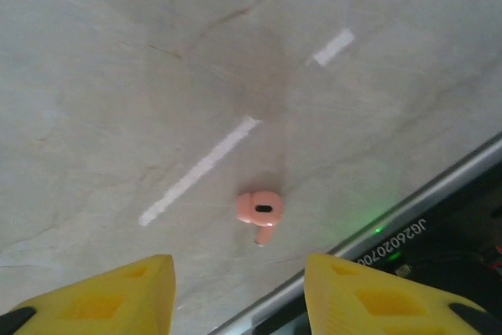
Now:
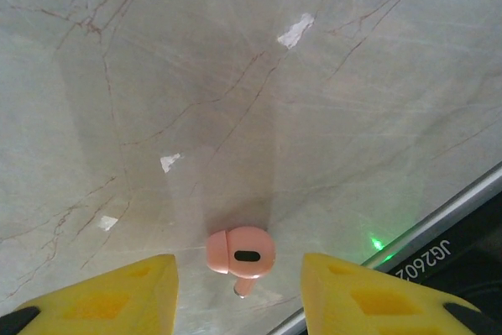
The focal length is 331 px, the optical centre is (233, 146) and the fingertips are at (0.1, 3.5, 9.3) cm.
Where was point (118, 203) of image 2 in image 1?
[179, 166]
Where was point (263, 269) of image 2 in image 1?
[275, 219]
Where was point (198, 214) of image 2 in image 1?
[232, 180]
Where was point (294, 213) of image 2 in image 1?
[300, 185]
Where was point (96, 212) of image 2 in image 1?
[165, 172]
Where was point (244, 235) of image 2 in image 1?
[263, 195]
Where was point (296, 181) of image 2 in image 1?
[302, 161]
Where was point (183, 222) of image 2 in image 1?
[221, 185]
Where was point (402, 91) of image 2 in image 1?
[377, 100]
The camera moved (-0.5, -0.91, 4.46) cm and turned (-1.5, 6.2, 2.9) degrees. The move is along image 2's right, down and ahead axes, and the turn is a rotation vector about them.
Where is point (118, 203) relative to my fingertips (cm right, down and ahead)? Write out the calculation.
Same point in image 1: (179, 166)
Lens distortion: small
With the camera's turn undone = (179, 166) rotated by (1.5, -6.2, -2.9) degrees = (142, 161)
Shift in y = 161 − 203 = -42 px
Pixels from centre = 161 − 146 = 15 px
Depth = (focal length × move down − pixels from centre × move ahead) ÷ shift = (331 × (-0.91) − 15 × 4.46) ÷ (-42) = (-301.21 − 66.9) ÷ (-42) = -368.11 ÷ (-42) = 8.8 cm
Right of the camera = (x − centre x) × depth ÷ focal length = (118 − 233) × 8.8 ÷ 331 = -3.1 cm
Down from the camera = (y − centre y) × depth ÷ focal length = (203 − 146) × 8.8 ÷ 331 = 1.5 cm
From the fingertips = (right, down, depth) − fingertips = (-3.1, 1.5, 8.8) − (0.1, 3.5, 9.3) = (-3.2, -2.0, -0.5) cm
If I closed now, would that point be between the fingertips? no
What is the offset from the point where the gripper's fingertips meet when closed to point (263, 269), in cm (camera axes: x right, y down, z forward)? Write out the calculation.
Same point in image 1: (275, 219)
Lens distortion: small
With the camera's turn undone = (275, 219) rotated by (1.5, -6.2, -2.9) degrees = (242, 208)
Shift in y = 208 − 269 = -61 px
Pixels from centre = 208 − 146 = 62 px
Depth = (focal length × move down − pixels from centre × move ahead) ÷ shift = (331 × (-0.91) − 62 × 4.46) ÷ (-61) = (-301.21 − 276.52) ÷ (-61) = -577.73 ÷ (-61) = 9.5 cm
Right of the camera = (x − centre x) × depth ÷ focal length = (263 − 233) × 9.5 ÷ 331 = 0.9 cm
Down from the camera = (y − centre y) × depth ÷ focal length = (269 − 146) × 9.5 ÷ 331 = 3.5 cm
From the fingertips = (right, down, depth) − fingertips = (0.9, 3.5, 9.5) − (0.1, 3.5, 9.3) = (0.8, 0.0, 0.2) cm
If I closed now, would that point be between the fingertips? yes
